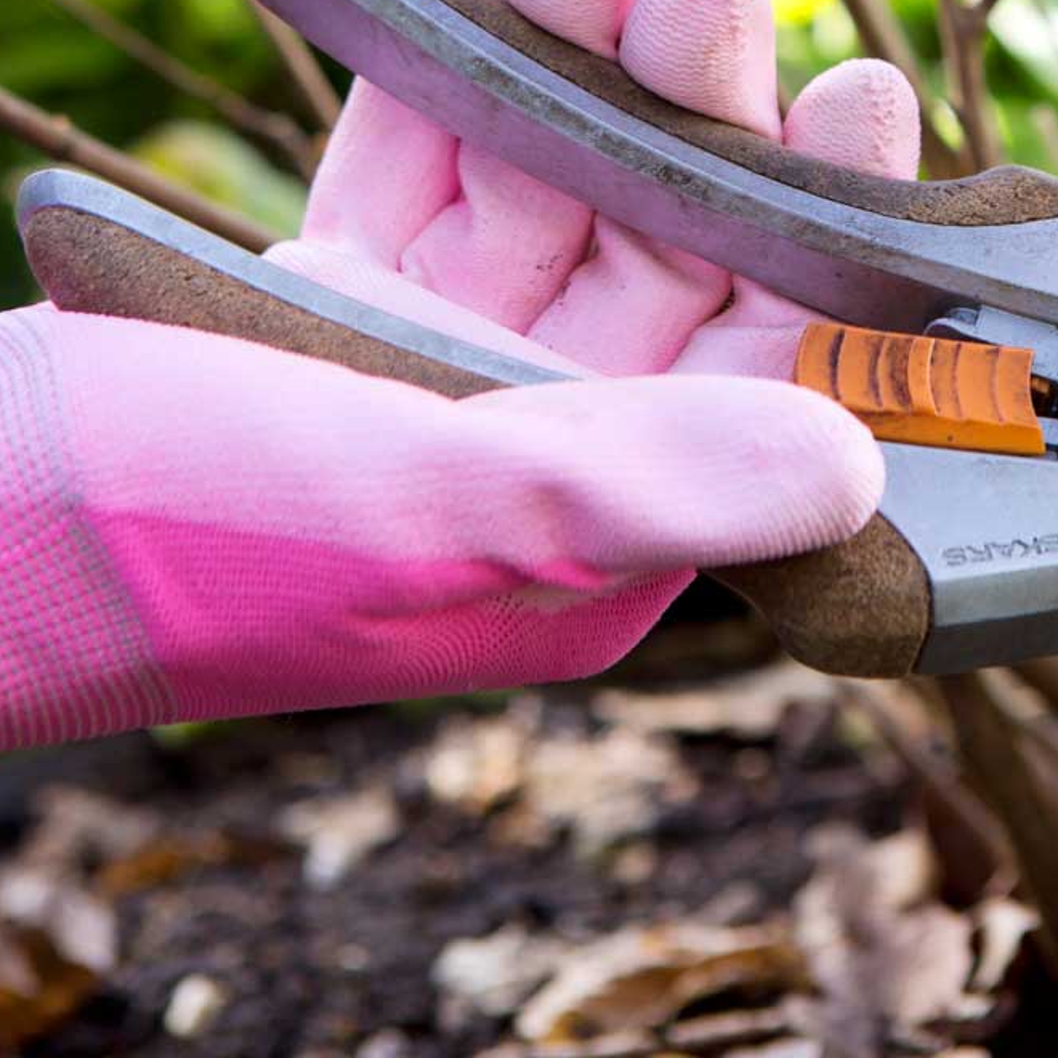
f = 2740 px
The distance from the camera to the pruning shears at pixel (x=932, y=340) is 34cm.
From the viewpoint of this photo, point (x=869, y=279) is 35cm away.
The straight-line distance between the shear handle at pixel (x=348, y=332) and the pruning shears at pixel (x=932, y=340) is 7cm.
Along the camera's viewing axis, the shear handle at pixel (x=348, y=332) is 33cm out.
